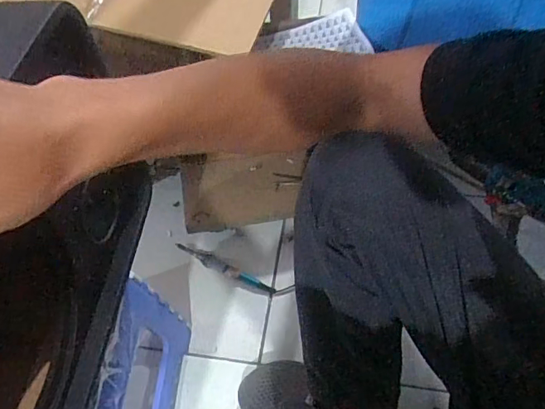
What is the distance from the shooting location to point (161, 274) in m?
0.88

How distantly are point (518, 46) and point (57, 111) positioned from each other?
30.1cm

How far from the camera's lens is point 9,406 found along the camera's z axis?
39.8 centimetres

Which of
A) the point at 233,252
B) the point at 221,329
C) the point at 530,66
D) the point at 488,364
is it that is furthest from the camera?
the point at 233,252

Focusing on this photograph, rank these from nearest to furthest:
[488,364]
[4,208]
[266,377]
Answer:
[4,208], [488,364], [266,377]

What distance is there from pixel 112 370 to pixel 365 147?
379mm

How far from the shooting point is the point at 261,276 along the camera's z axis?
86.6cm

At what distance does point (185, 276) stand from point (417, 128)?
631 mm

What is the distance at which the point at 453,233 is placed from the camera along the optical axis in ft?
1.32

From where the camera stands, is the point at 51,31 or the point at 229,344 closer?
the point at 51,31

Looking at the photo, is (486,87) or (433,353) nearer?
(486,87)

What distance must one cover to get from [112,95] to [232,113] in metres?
0.08

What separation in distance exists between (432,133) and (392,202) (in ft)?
0.22

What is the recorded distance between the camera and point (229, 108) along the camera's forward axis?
0.914 feet

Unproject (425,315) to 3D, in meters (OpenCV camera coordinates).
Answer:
(0.135, 0.099, 0.419)

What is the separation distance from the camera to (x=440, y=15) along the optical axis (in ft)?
2.44

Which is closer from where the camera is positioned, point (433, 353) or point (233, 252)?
point (433, 353)

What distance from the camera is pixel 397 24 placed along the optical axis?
0.79 metres

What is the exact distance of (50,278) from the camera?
0.43 metres

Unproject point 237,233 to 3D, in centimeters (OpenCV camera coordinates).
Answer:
(-6.8, 5.7, 91.0)

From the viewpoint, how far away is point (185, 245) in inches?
35.63

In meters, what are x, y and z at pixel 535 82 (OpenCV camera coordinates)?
(0.192, -0.089, 0.346)

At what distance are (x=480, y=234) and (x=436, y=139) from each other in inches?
3.73
